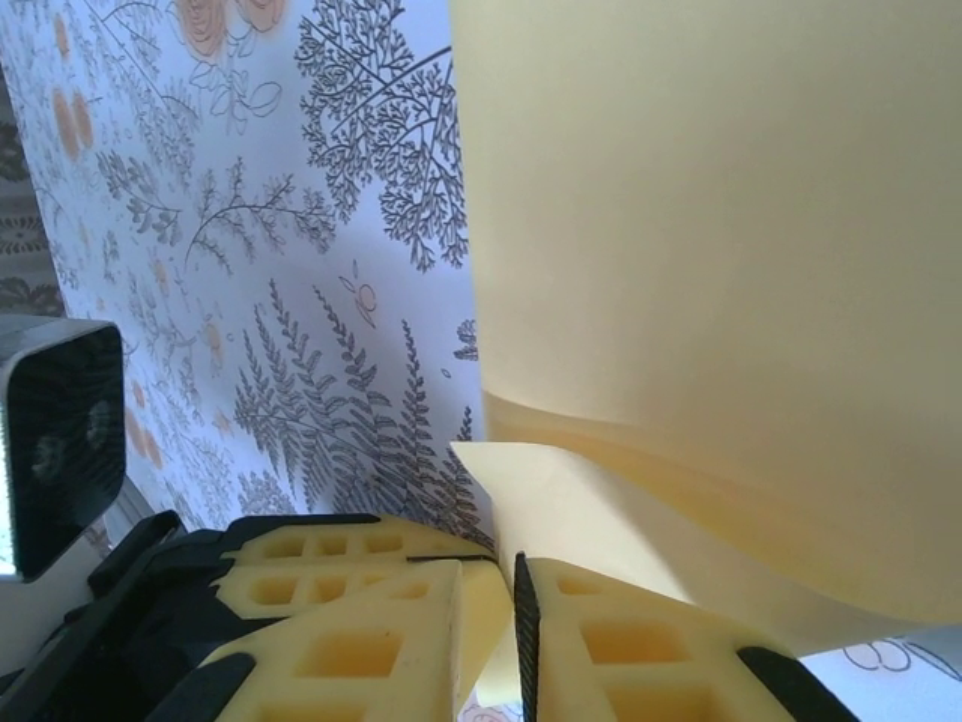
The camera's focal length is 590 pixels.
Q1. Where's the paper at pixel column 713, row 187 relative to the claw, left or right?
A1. right

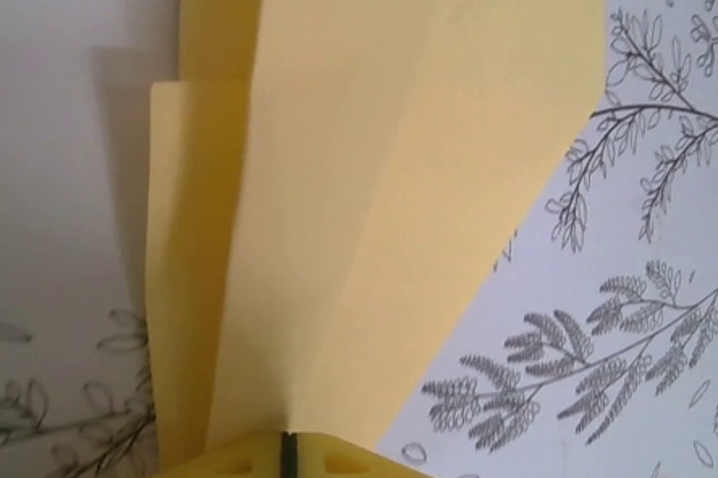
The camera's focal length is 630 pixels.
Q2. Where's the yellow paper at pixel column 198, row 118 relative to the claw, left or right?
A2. left

